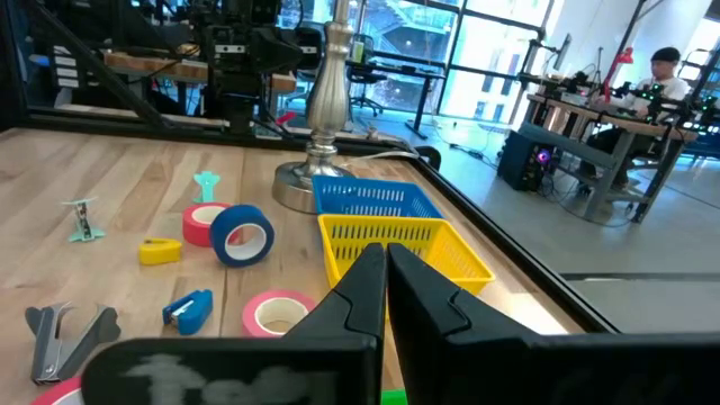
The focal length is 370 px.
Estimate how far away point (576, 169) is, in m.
3.51
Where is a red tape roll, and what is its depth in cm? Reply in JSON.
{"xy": [198, 215], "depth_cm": 42.1}
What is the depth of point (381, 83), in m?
4.64
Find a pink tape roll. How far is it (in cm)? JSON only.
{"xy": [284, 305], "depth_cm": 31.2}
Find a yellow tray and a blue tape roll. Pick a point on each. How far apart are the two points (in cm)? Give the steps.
Yellow tray: pixel (425, 235), depth ≈ 42.7 cm
Blue tape roll: pixel (243, 217), depth ≈ 35.8 cm
Offset across the image ≈ 19.2 cm
Depth offset = 42.7 − 35.8 = 6.9 cm
Straight-line distance = √(offset across the image² + depth offset²) = √(19.2² + 6.9²) = 20.4 cm
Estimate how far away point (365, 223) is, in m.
0.40
